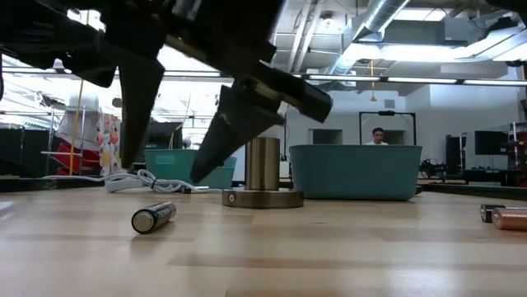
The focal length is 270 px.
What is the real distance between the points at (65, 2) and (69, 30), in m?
0.10
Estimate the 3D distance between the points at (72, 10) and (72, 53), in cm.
6.2
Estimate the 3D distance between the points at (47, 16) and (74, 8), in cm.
9.6
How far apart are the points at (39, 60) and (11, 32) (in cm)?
5.9
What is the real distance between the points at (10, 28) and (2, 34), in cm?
0.9
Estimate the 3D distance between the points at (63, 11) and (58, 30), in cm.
9.3
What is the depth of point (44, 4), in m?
0.23
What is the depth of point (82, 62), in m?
0.29
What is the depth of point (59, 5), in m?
0.30
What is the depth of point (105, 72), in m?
0.36
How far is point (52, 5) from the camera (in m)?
0.29
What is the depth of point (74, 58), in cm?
30.2
